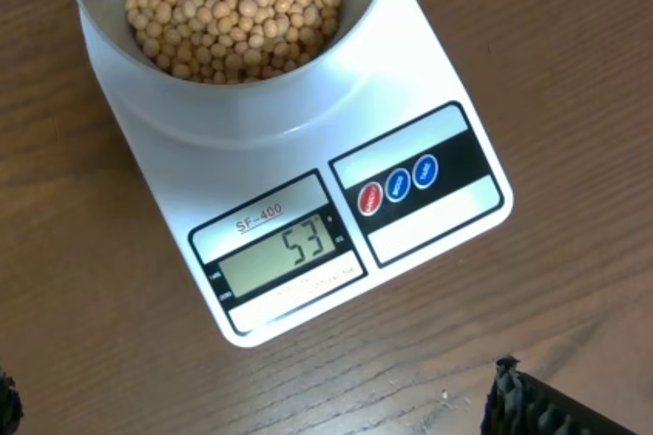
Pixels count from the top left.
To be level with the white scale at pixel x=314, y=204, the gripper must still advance 14.1 cm.
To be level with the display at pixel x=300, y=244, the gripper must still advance 13.4 cm.
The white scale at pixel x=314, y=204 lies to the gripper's right.
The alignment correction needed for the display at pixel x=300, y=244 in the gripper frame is 2.1 cm right and 3.9 cm down.
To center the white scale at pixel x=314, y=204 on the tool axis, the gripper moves 2.8 cm right and 2.2 cm down.
